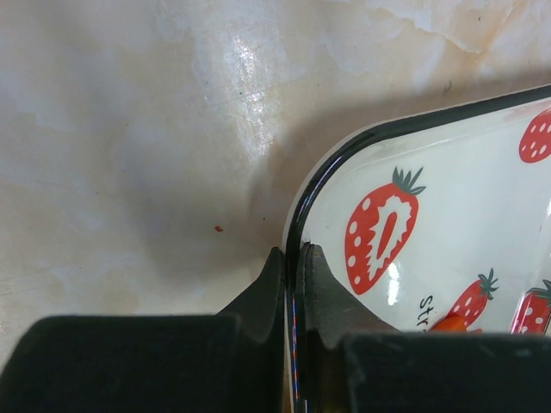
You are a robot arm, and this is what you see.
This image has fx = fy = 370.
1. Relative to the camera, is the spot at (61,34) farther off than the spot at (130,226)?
No.
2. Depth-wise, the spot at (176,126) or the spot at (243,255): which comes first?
The spot at (176,126).
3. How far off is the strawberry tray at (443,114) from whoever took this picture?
16.3 cm.
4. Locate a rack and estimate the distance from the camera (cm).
Rack not visible.
